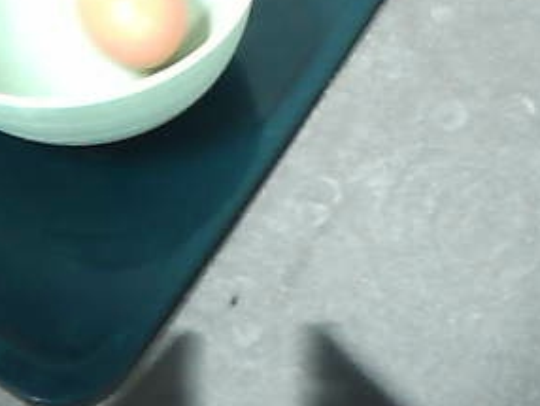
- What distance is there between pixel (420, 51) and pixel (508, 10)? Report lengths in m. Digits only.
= 0.047
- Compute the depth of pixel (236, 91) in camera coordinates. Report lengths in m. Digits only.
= 0.346
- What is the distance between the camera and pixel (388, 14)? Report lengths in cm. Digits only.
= 37.2
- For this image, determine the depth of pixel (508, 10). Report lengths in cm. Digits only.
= 37.3
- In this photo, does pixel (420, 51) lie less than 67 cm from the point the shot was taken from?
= yes
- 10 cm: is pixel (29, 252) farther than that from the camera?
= yes
